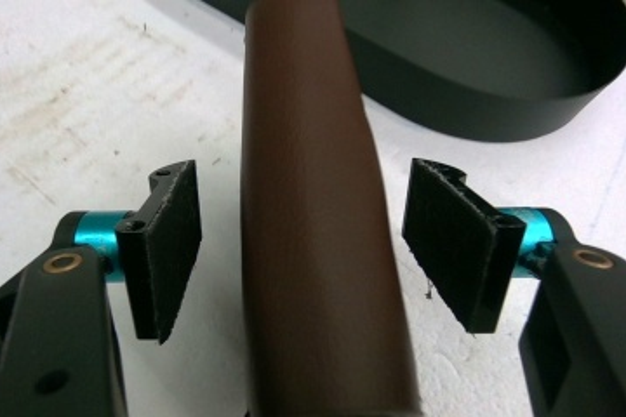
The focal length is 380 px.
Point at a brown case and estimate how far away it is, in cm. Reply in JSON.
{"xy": [319, 235], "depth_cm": 7.1}
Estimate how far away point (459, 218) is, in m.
0.081
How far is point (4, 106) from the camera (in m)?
0.176
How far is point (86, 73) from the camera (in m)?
0.190
